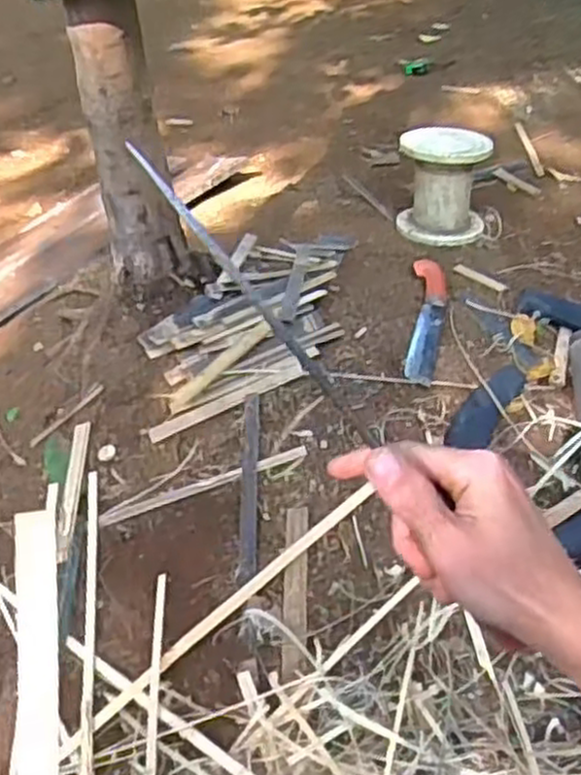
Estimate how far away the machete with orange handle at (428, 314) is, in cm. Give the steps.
Opposite edges: (432, 260), (421, 384)
Actual size: about 23.0 cm
Size in pixels = sqrt((432 - 421)^2 + (384 - 260)^2) = 124 px
Focal length: about 770 px
Distance from the camera = focal length * actual size / size in pixels = 770 * 23.0 / 124 = 142.8 cm
